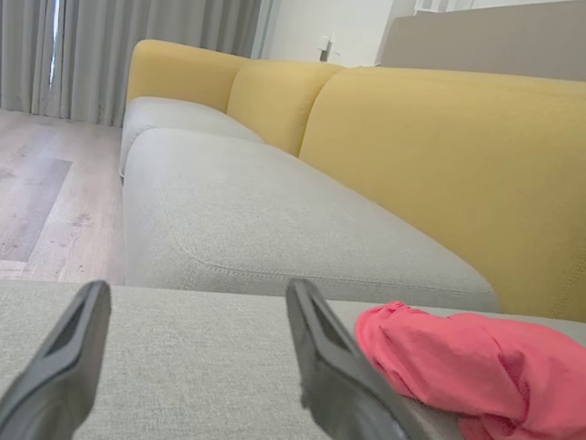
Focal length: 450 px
Q1. Report the depth value at the yellow backrest at <521, 175>. (in millimeters)
A1. ~858 mm

Q2. What is the distance between the camera and the spot at <20, 180> in millimeters?
A2. ~1643 mm

Q3. What's the z-distance of the spot at <291, 389> from the camera in millimeters?
A3. ~291 mm

Q4. distance camera the spot at <374, 389>
(in millimeters)
A4. ~74 mm

Q5. Checking: how far is the spot at <147, 390> from my camera right now in millimeters?
A5. ~249 mm

